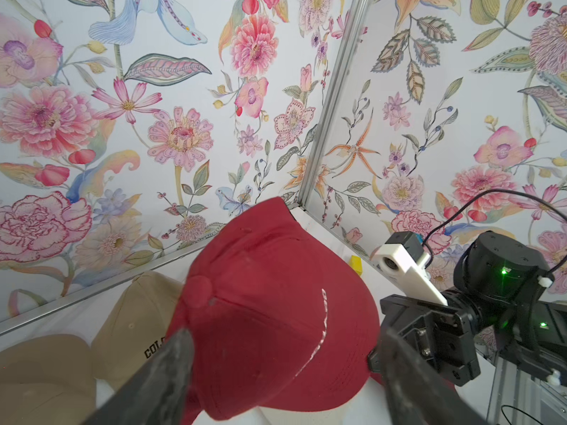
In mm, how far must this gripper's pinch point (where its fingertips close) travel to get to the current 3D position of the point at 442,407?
53

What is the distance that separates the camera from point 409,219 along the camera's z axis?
28.81 inches

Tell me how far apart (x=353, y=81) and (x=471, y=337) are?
2.312 feet

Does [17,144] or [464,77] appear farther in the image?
[464,77]

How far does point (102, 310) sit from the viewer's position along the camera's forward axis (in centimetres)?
50.4

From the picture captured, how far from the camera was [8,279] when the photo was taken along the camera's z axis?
440mm

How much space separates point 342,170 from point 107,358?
2.520ft

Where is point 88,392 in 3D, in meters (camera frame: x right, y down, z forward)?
(-0.311, 0.269, 0.390)

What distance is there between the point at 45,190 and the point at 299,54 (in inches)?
24.42

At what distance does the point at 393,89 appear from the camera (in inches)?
26.11

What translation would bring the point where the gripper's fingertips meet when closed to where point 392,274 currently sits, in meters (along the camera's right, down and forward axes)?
(0.132, 0.022, 0.196)

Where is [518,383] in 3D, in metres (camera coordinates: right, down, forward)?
(0.571, 0.390, 0.581)

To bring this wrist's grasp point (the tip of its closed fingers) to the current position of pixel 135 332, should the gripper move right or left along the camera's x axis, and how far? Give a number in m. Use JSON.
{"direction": "left", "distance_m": 0.248}

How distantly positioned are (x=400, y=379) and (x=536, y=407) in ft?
2.633

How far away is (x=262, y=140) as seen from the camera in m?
0.711

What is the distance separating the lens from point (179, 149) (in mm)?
551

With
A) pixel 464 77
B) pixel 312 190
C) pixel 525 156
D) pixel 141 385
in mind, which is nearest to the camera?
pixel 141 385

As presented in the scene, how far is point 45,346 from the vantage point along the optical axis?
41.5 centimetres

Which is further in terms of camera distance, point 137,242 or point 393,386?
point 137,242

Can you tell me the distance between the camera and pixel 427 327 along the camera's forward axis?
26.6cm

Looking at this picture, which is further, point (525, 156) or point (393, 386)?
point (525, 156)

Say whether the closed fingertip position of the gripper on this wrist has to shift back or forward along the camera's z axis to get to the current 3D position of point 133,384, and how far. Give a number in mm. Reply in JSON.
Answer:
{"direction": "back", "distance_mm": 28}

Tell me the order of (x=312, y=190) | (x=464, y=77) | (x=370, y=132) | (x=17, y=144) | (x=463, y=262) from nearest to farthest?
(x=463, y=262), (x=17, y=144), (x=464, y=77), (x=370, y=132), (x=312, y=190)

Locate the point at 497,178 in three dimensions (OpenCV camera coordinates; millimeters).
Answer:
(507, -76, 557)

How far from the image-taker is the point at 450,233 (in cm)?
66.0

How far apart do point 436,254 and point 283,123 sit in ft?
1.929

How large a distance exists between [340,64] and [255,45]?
31.5 cm
